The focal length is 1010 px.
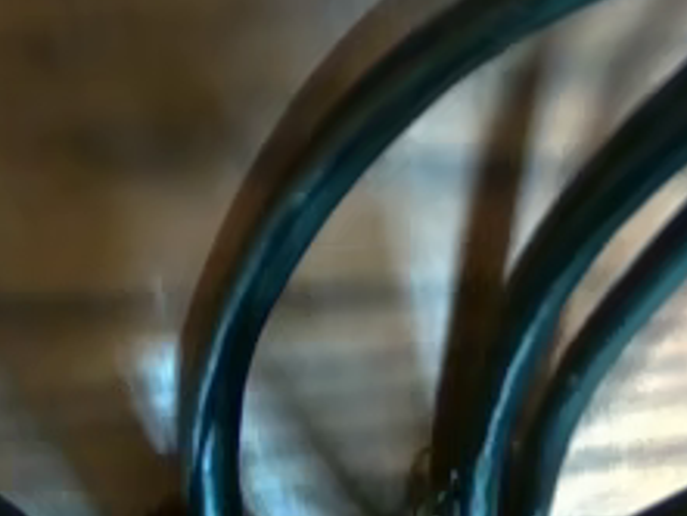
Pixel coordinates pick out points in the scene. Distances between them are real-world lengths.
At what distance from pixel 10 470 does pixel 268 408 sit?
0.075 feet

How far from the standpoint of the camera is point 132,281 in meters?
0.081

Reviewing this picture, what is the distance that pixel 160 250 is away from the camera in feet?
0.262

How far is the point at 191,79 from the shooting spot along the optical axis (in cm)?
7.4

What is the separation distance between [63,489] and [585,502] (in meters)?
0.051

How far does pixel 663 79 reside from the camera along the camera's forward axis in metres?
0.082

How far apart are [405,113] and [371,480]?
0.122 feet

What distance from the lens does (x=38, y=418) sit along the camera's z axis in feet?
0.280

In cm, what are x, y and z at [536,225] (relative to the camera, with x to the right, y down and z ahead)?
(1.6, -0.3, 8.6)

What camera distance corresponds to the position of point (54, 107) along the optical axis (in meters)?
0.073

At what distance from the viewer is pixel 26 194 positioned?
0.248ft

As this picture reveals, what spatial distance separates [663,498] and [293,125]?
0.058 m

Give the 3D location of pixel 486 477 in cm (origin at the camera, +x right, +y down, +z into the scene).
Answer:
(1.3, 2.0, 9.4)

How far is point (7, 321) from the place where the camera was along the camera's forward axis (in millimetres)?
80

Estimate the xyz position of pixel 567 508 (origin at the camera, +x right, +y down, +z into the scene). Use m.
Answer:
(0.022, 0.025, 0.103)

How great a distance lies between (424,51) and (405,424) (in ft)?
0.118

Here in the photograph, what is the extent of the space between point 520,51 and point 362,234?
0.063 feet

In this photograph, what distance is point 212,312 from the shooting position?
0.083 metres
